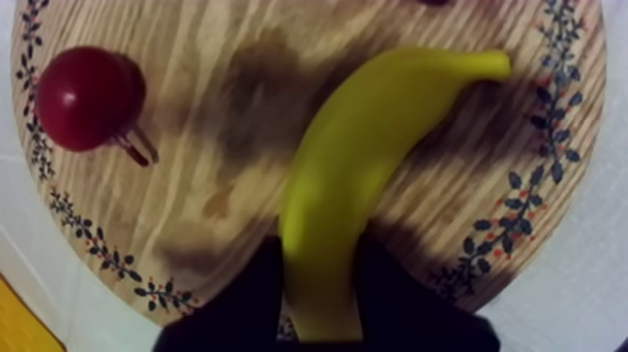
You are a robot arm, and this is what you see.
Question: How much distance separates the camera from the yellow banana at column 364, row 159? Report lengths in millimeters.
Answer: 125

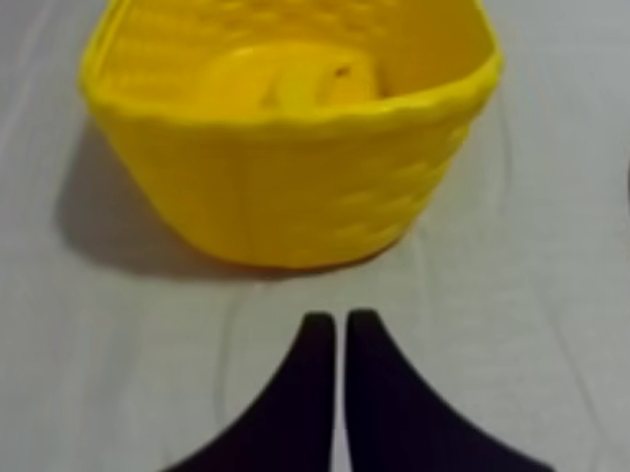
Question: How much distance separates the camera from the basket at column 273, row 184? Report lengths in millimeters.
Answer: 265

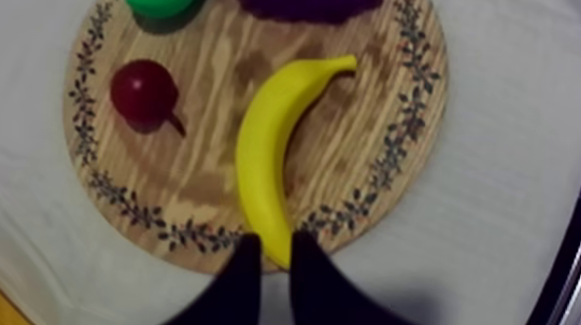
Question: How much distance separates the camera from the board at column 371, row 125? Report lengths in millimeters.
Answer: 301

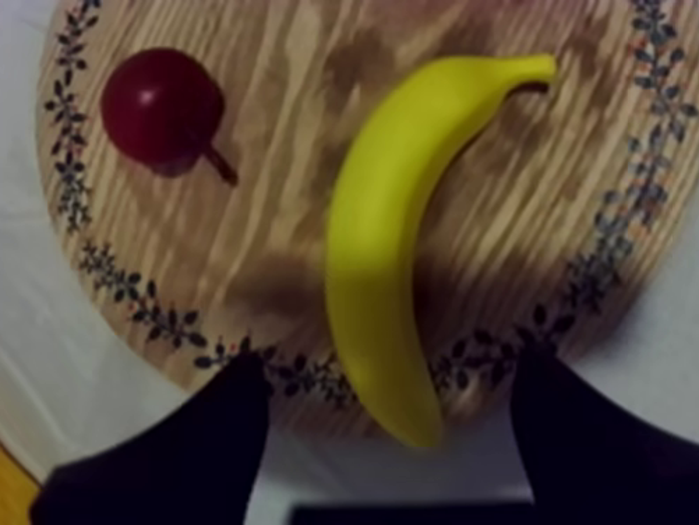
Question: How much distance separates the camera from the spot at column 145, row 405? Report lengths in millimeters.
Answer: 261

